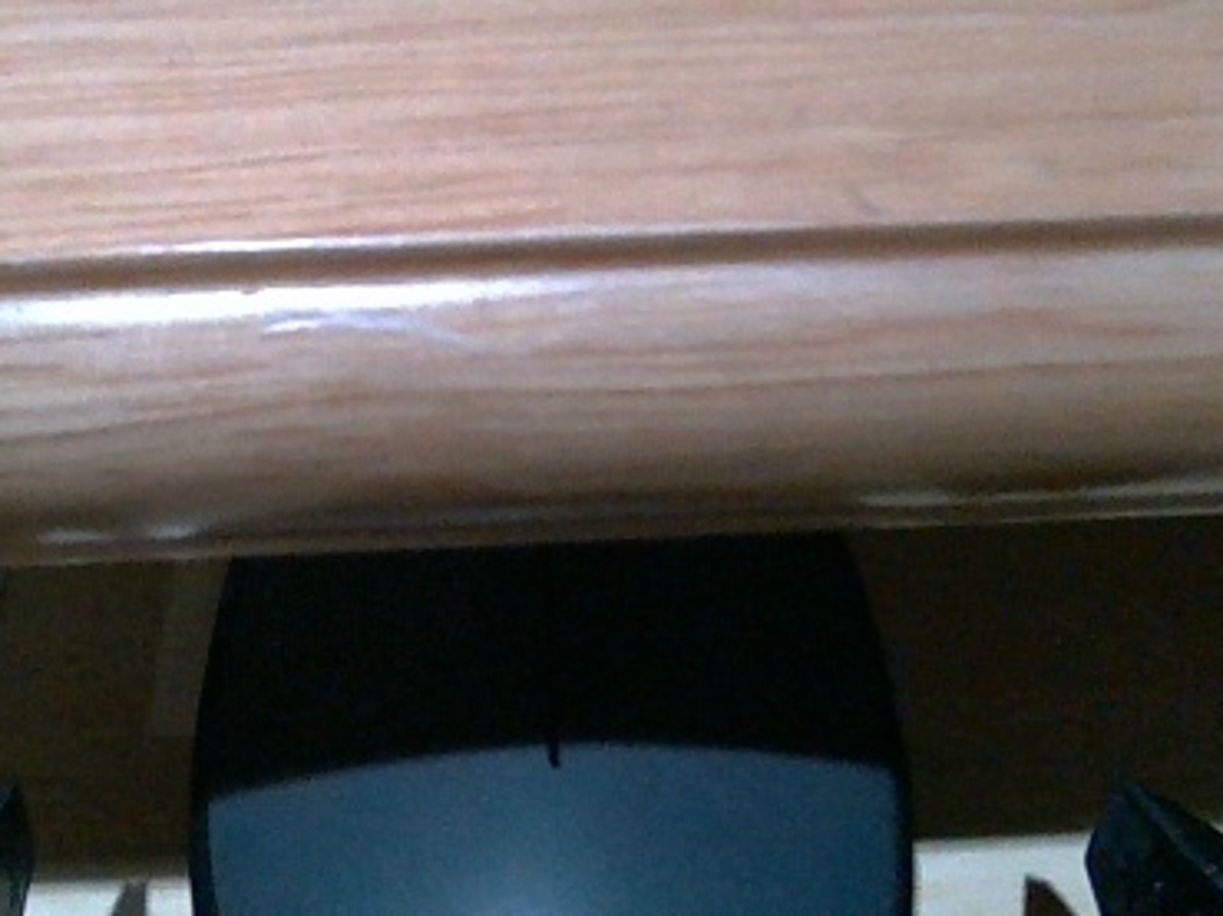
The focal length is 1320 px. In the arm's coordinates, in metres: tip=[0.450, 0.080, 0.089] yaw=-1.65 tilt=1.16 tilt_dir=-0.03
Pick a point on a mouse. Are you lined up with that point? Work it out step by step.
Mouse: pixel (556, 811)
Spot straight below the gripper: (524, 823)
Gap right in the picture ~ 0.003 m
Gap up in the picture ~ 0.000 m
Picture right, in the arm's axes = (cos(yaw), sin(yaw)) = (cos(-1.65), sin(-1.65)) = (-0.079, -0.997)
Picture up, in the arm's axes = (-sin(yaw), cos(yaw)) = (0.997, -0.079)
Move = gap right * picture right + gap up * picture up = 0.003 * (-0.079, -0.997) + 0.000 * (0.997, -0.079) = (0.000, -0.003) m
New position = tip + move = (0.450, 0.080) + (0.000, -0.003) = (0.450, 0.077) m
Distance to move = sqrt(0.000**2 + (-0.003)**2) = 0.003 m
Lined up (within 0.02 m)? 0.003 < 0.02, so yes
